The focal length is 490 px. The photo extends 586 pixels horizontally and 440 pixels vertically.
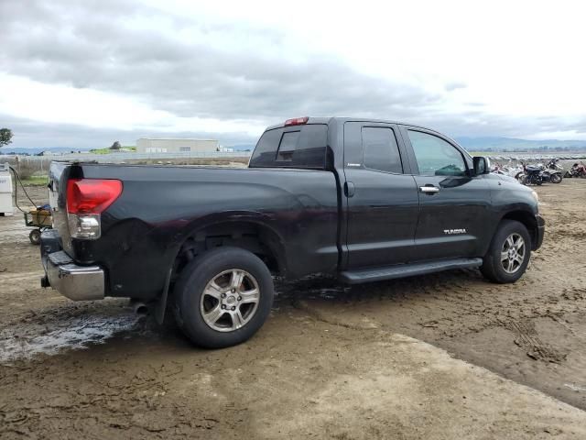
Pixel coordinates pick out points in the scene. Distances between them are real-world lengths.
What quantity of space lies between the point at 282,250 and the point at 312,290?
162 cm

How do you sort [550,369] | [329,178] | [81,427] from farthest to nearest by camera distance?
[329,178] → [550,369] → [81,427]

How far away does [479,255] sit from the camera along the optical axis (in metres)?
5.85

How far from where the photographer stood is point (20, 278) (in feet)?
21.1

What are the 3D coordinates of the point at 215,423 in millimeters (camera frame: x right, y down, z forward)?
(-470, 1238, 2949)

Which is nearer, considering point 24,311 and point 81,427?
point 81,427

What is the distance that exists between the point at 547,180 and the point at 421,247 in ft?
78.7

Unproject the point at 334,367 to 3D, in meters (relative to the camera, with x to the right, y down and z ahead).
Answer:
(0.32, 1.12, 3.71)

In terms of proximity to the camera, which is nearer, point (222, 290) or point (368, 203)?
point (222, 290)

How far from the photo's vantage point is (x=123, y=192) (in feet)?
11.7

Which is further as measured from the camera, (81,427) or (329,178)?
(329,178)

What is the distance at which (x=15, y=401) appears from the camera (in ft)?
10.4

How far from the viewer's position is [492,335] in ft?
14.5

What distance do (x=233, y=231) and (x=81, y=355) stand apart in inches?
62.1

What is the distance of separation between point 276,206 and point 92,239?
150 cm

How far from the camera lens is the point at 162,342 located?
4.20m

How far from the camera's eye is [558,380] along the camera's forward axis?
3.53 metres

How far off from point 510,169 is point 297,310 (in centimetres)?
2383

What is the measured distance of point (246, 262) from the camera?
157 inches

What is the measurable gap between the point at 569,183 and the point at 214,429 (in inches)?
1098

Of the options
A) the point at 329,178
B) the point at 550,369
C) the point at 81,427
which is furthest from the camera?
the point at 329,178

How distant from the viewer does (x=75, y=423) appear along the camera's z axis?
9.64ft

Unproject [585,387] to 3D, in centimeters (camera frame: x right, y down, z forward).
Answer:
(207, 118, 344)
